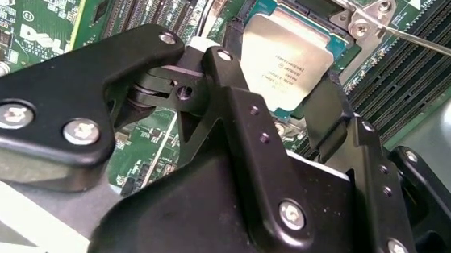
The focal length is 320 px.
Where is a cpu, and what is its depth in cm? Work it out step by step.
Pixel: (287, 60)
Opposite edges: (243, 33), (318, 81)
Size in the image = √((318 - 243)² + (81 - 33)²) = 89 px
Real size ≈ 4.3 cm
Depth = focal length × real size / size in the image = 320 × 4.3 / 89 = 15.5 cm
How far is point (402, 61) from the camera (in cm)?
15.4
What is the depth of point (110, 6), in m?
0.138
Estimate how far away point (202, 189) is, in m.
0.066
